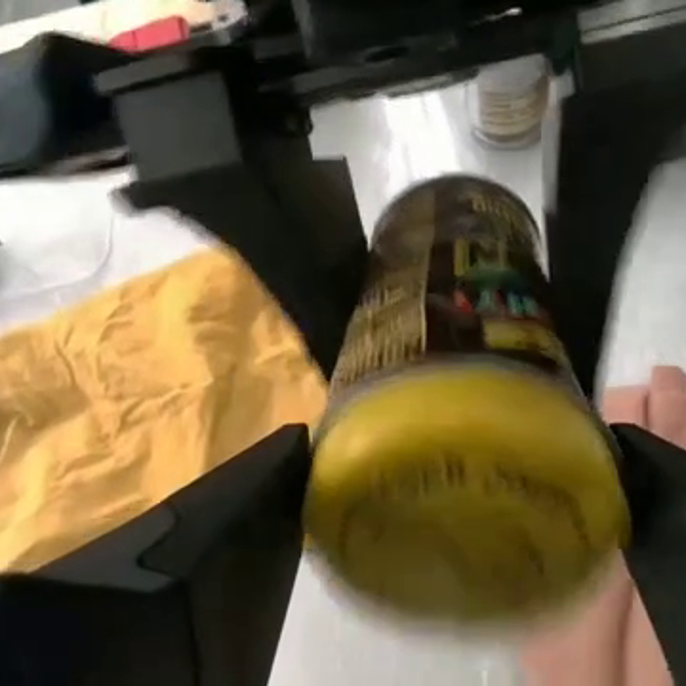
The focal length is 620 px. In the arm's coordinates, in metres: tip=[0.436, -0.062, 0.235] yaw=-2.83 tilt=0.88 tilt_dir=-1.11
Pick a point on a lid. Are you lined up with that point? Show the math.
Lid: at (460, 484)
Going straight down, the gripper lands at: (465, 456)
Error right in the picture ≈ 0.001 m
Error up in the picture ≈ -0.013 m
Picture right, in the arm's axes = (cos(yaw), sin(yaw)) = (cos(-2.83), sin(-2.83)) = (-0.952, -0.307)
Picture up, in the arm's axes = (-sin(yaw), cos(yaw)) = (0.307, -0.952)
Move = error right * picture right + error up * picture up = 0.001 * (-0.952, -0.307) + (-0.013) * (0.307, -0.952) = (-0.005, 0.012) m
New position = tip + move = (0.436, -0.062) + (-0.005, 0.012) = (0.431, -0.050) m
Distance to move = sqrt((-0.005)^2 + 0.012^2) = 0.013 m
Lined up (within 0.02 m)? 0.013 < 0.02, so yes
